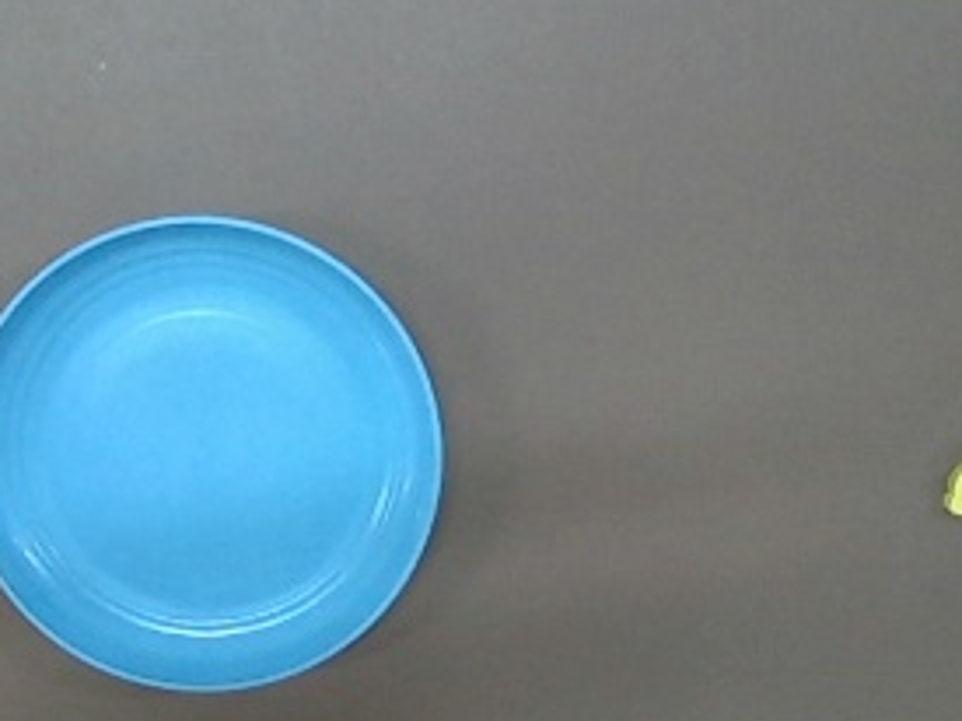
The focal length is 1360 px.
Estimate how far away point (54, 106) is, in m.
0.556
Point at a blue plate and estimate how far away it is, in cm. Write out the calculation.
Location: (201, 456)
Endpoints: (199, 218), (199, 691)
Size in pixels = 691 - 218 = 473 px
True size: about 19.6 cm
Distance from the camera = focal length * true size / size in pixels = 1360 * 19.6 / 473 = 56.4 cm
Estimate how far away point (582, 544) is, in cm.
58.6
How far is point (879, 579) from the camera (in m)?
0.589
